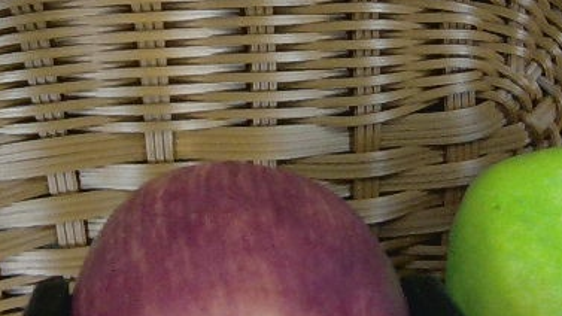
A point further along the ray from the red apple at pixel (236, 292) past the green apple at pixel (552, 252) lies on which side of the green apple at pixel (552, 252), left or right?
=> right
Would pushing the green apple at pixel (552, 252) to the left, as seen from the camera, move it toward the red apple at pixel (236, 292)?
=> yes
